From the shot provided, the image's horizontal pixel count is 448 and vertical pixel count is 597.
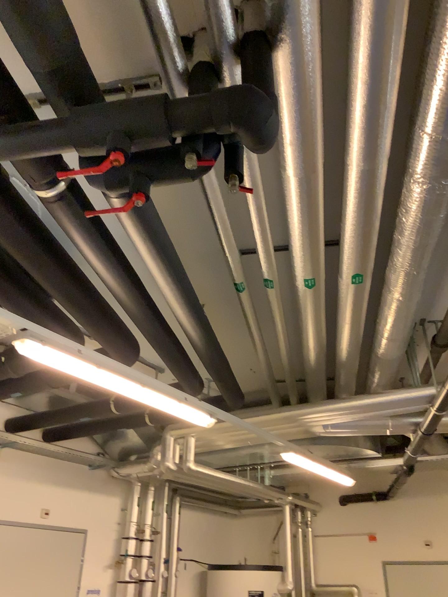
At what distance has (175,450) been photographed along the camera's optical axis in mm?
4867

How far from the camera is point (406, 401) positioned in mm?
3963

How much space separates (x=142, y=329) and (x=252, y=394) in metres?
1.93

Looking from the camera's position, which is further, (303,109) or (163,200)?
(163,200)

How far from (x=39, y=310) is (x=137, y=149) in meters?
1.47

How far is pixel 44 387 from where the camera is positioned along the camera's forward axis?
12.0 ft

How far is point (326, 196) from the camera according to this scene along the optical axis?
2621mm

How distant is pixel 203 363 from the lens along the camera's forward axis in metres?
3.15

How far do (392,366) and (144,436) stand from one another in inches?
93.7

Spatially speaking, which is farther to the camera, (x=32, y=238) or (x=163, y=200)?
(x=163, y=200)

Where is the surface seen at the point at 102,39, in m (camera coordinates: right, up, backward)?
(-0.45, 0.95, -1.88)

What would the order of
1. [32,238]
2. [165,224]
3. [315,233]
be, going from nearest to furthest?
[32,238], [315,233], [165,224]

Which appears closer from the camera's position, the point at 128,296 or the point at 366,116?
the point at 366,116

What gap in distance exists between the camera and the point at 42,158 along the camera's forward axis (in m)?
1.61

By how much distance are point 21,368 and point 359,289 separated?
222cm

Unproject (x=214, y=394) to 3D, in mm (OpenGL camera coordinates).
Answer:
(-61, -736, -3596)

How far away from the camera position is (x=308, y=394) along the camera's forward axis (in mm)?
4676

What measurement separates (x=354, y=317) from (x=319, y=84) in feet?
6.40

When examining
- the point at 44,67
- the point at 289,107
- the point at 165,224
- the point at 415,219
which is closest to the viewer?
the point at 44,67

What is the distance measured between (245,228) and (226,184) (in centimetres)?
56

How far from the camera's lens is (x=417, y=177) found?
2117 millimetres

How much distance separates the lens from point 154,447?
4.99 metres

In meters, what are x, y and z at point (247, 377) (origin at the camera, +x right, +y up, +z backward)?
(0.21, -0.74, -4.30)
